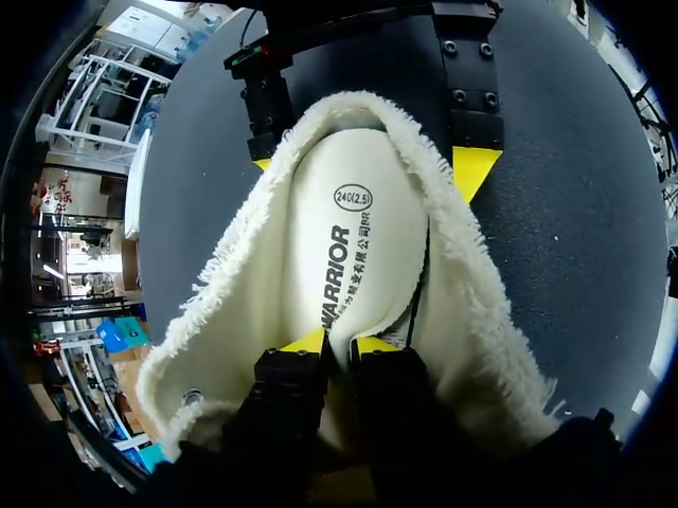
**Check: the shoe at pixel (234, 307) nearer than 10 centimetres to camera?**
yes

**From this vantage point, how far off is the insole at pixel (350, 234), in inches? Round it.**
about 3 inches

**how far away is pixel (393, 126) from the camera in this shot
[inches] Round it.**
about 3 inches

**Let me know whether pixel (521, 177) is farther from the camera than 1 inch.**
yes

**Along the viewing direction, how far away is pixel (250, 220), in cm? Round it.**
about 8 centimetres

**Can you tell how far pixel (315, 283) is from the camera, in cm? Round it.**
about 10 centimetres

